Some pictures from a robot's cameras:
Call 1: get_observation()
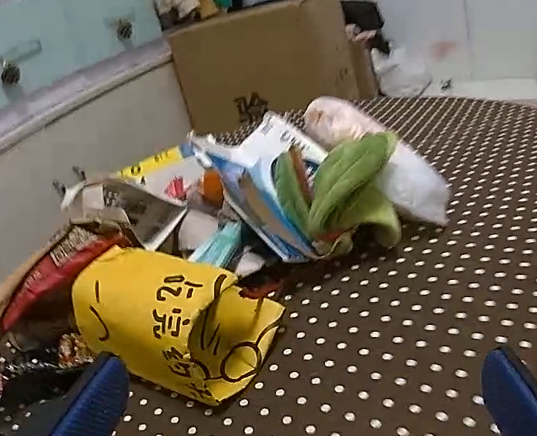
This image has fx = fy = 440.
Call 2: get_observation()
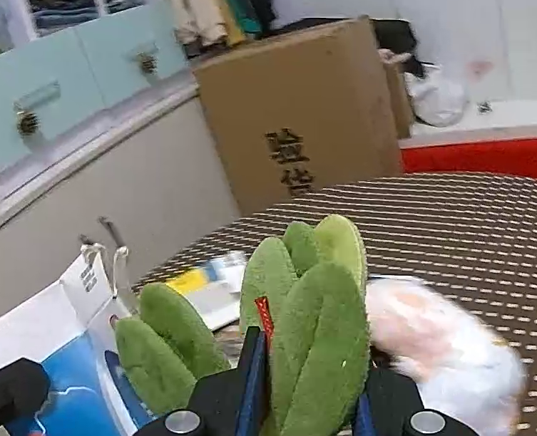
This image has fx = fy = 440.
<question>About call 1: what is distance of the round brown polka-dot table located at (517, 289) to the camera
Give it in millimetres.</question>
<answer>200 millimeters</answer>
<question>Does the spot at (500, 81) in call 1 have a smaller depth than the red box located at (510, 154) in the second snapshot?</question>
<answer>no</answer>
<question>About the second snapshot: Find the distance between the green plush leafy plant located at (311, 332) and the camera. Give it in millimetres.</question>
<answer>96 millimeters</answer>
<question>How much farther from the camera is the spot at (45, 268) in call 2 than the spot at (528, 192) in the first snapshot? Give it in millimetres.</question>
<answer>538 millimeters</answer>
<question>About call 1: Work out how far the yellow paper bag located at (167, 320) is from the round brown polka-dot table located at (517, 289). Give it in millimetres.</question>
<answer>172 millimeters</answer>
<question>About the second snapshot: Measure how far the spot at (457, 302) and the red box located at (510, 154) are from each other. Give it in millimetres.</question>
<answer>1177 millimeters</answer>
